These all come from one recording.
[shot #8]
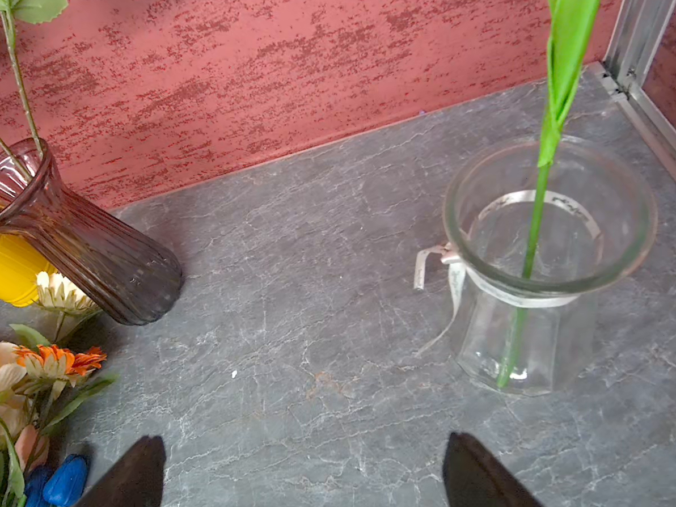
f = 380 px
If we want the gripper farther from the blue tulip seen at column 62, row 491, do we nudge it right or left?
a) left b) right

b) right

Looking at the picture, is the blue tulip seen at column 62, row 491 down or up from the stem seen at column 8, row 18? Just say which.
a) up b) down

b) down

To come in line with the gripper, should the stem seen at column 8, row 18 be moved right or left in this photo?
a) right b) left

a) right

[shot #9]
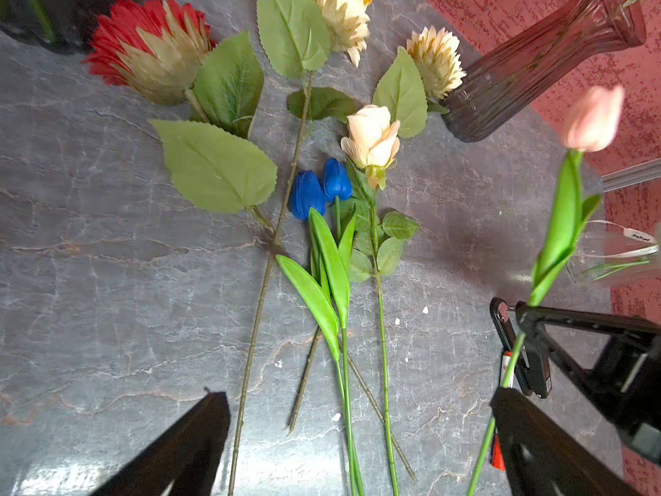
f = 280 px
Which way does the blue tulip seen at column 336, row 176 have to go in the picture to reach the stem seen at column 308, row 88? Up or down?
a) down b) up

b) up

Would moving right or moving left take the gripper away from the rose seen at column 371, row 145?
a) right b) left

b) left

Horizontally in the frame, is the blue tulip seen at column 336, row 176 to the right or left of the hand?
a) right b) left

b) left

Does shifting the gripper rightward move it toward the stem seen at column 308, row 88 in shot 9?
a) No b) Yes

a) No

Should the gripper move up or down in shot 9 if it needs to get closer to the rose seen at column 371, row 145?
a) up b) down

a) up

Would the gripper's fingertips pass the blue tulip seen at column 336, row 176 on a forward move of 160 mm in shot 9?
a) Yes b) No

b) No

